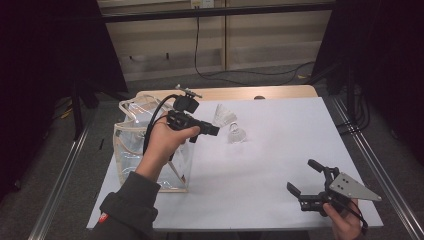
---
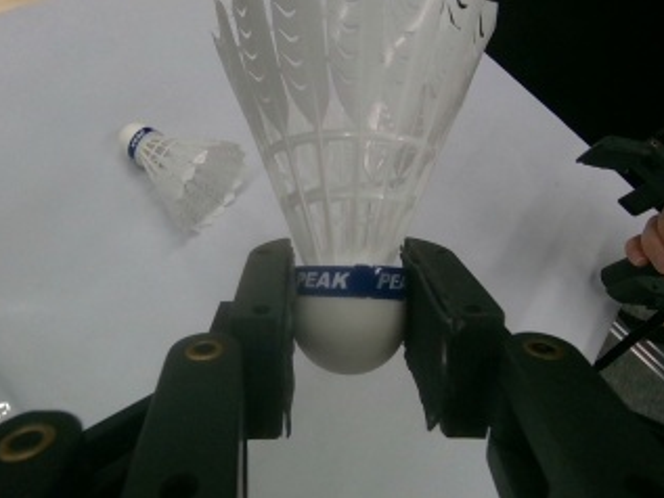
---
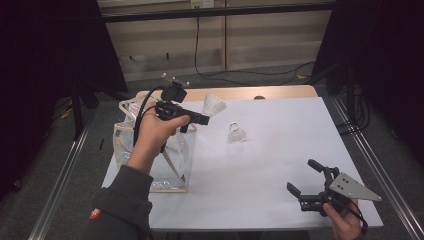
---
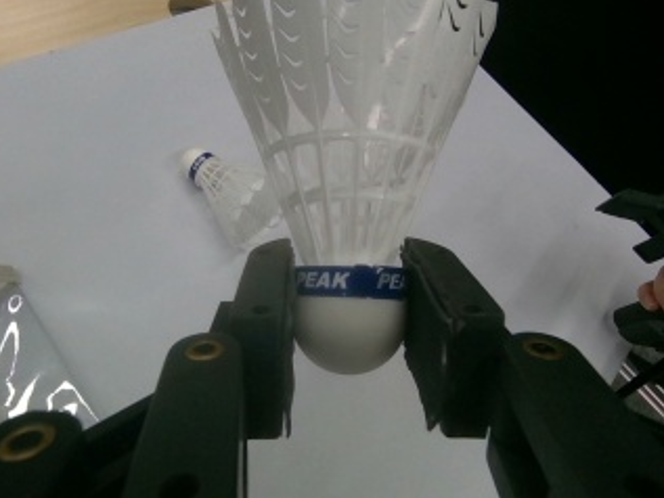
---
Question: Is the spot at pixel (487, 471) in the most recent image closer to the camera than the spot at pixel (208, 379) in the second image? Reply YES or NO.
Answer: NO

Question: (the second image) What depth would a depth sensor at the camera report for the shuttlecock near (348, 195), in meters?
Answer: 0.08

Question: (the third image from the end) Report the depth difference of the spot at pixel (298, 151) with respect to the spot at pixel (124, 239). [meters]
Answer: -0.20

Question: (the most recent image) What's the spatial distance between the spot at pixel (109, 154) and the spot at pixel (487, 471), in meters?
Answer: 0.36

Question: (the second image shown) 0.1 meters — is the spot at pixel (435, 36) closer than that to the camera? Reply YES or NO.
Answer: YES

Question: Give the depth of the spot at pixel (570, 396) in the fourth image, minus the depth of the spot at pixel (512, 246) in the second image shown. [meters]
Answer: -0.34

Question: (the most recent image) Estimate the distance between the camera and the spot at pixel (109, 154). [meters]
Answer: 0.32

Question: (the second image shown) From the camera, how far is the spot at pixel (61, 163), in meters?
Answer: 0.28

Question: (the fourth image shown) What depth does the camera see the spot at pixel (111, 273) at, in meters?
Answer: 0.29

